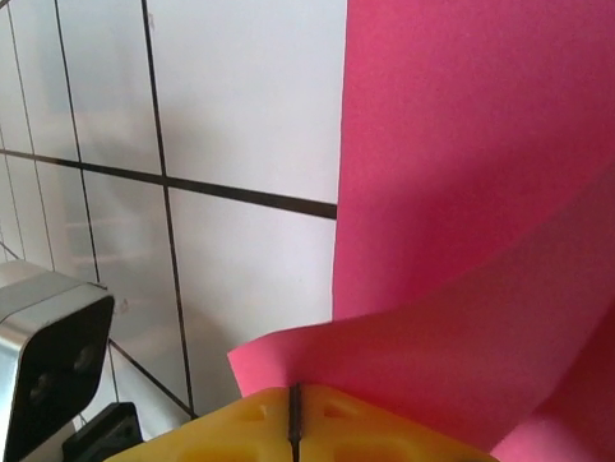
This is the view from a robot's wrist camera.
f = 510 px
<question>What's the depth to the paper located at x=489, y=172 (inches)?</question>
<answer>3</answer>
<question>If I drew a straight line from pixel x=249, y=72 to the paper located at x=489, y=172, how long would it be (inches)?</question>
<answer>3</answer>
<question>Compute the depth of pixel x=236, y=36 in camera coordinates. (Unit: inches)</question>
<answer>5</answer>
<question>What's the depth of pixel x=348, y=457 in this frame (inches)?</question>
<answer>3</answer>
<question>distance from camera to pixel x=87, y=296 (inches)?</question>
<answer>6</answer>
